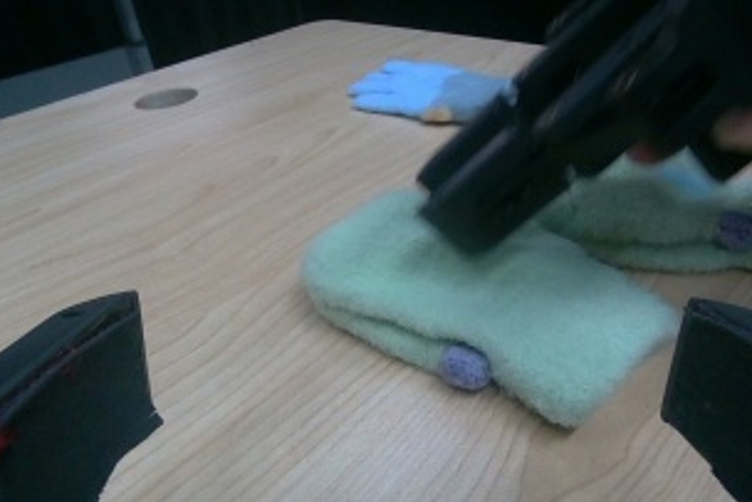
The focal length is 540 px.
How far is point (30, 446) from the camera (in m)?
0.066
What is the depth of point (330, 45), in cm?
50.7
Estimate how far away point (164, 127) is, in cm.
37.4
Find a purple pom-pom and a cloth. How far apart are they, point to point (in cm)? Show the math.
Purple pom-pom: at (463, 362), depth ≈ 15.9 cm
Cloth: at (528, 302), depth ≈ 16.7 cm
Gap across the image ≈ 2.8 cm
Depth gap = 16.7 - 15.9 = 0.8 cm
Straight-line distance = √(gap across the image² + depth gap²) = √(2.8² + 0.8²) = 2.9 cm
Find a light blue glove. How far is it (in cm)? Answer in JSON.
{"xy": [439, 92], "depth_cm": 34.3}
